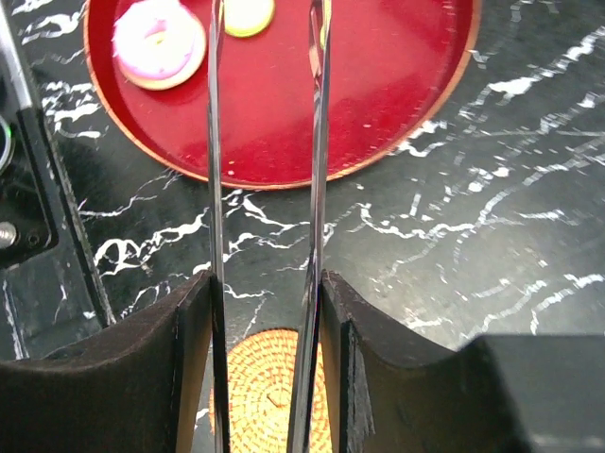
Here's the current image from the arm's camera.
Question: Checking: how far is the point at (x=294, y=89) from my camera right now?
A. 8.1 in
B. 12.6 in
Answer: B.

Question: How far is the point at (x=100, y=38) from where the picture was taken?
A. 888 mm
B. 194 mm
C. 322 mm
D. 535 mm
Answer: C.

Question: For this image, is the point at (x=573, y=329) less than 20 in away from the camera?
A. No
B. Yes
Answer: B.

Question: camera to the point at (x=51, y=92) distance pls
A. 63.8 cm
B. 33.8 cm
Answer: B.

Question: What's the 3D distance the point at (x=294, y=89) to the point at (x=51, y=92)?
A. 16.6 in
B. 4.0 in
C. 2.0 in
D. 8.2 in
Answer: D.

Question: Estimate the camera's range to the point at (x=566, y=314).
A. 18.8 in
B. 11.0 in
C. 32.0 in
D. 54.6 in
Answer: B.

